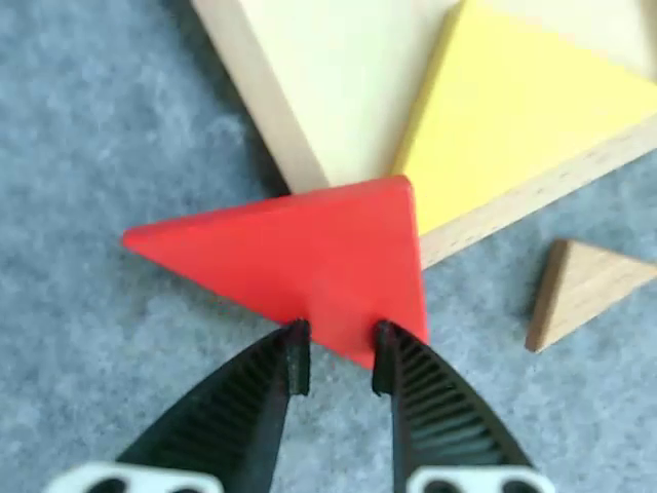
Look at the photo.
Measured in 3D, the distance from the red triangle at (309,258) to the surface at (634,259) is 0.098 metres.
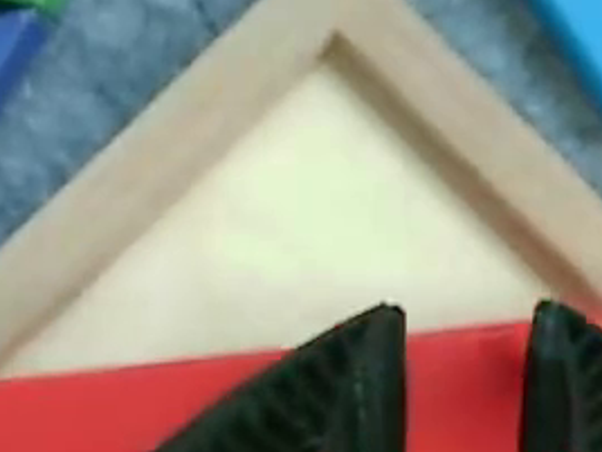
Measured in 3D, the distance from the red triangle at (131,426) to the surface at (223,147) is 0.038 metres.
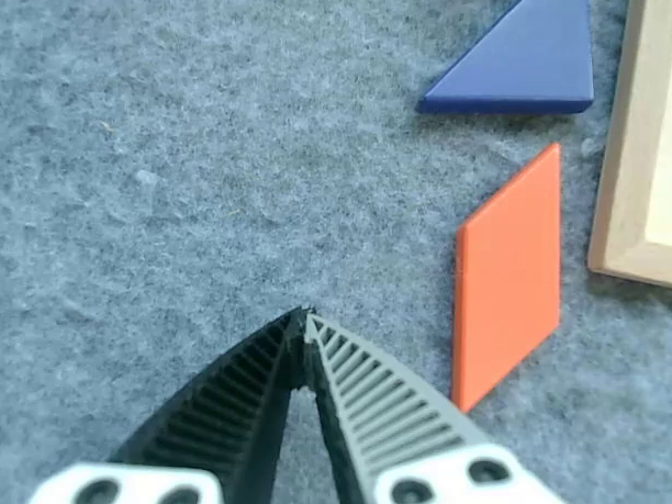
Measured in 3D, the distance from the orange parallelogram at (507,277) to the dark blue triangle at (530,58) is 0.058 metres.
